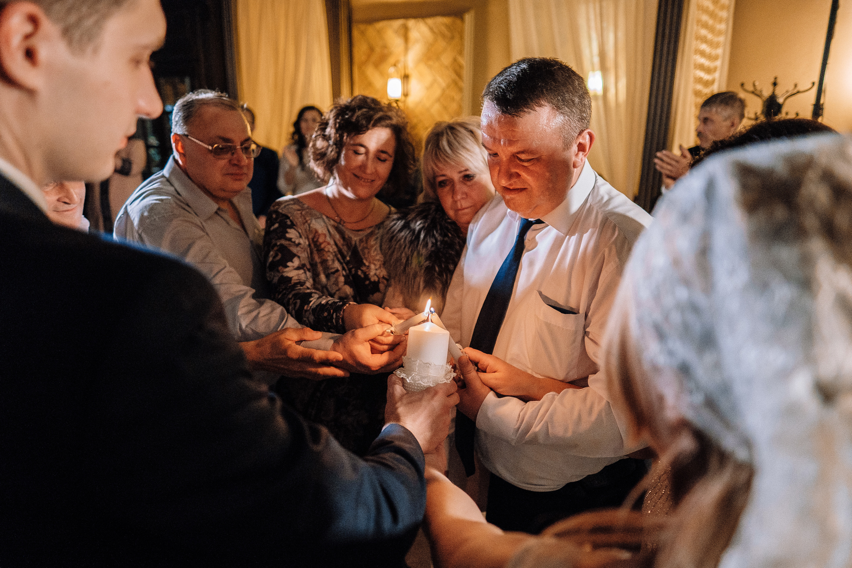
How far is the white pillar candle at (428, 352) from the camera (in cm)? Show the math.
Edge pixels: (424, 323), (424, 389)
Actual span ≈ 10.7 cm
Span in the image = 389 − 323 = 66 px
Focal length ≈ 570 px
Depth = focal length × actual span ÷ span in the image = 570 × 10.7 ÷ 66 = 92.4 cm
